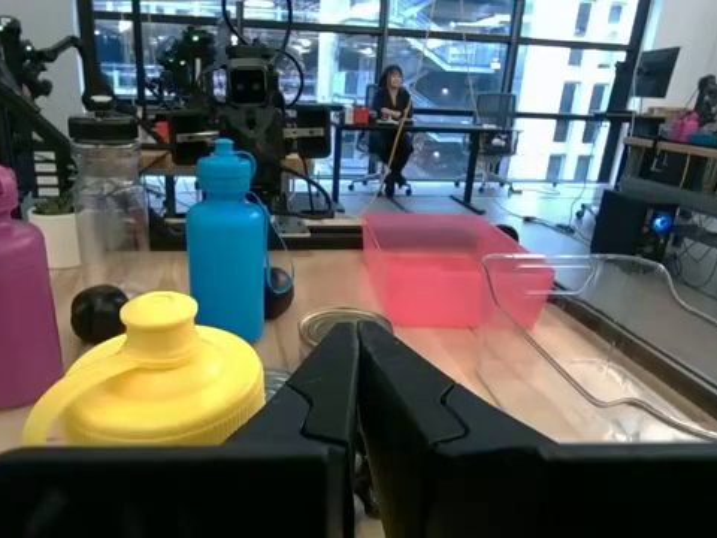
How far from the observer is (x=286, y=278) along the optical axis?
0.528 metres

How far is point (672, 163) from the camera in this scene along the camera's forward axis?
3506 mm

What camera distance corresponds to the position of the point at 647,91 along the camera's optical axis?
4.024 m

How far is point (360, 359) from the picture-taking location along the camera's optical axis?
0.089 metres

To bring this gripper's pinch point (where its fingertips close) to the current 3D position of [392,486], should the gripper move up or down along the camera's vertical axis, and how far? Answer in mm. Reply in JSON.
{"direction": "down", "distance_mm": 17}

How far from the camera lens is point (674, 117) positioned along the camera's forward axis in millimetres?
3466

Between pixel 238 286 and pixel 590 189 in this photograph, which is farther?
pixel 590 189

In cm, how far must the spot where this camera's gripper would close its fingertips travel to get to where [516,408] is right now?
34.6

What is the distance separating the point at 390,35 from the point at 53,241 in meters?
4.391

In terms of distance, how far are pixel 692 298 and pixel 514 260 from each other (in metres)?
3.302

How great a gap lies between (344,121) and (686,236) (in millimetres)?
2704

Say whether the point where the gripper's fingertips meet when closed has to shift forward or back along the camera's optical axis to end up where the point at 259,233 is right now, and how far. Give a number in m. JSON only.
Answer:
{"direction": "forward", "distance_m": 0.328}

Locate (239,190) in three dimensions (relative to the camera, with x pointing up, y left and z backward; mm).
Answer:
(70, 106, -425)

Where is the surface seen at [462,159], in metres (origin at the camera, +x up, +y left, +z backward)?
(1.075, -1.002, -4.859)

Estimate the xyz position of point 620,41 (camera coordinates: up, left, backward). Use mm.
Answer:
(2141, -2450, -4742)

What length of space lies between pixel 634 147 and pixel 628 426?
3.861m

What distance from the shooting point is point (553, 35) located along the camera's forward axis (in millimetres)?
4652

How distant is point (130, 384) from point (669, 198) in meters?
3.932

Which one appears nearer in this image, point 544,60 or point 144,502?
point 144,502

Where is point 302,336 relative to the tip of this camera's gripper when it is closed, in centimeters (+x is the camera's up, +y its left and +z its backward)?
(-4.1, 5.0, -30.9)

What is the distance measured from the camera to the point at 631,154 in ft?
12.276

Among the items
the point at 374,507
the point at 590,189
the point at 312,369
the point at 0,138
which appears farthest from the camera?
the point at 590,189

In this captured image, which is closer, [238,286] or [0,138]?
[238,286]

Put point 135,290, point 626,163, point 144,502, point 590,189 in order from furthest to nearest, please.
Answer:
point 590,189, point 626,163, point 135,290, point 144,502

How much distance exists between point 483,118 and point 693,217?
6.541 feet

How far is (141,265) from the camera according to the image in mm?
559

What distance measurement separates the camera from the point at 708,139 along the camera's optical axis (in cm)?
316.4
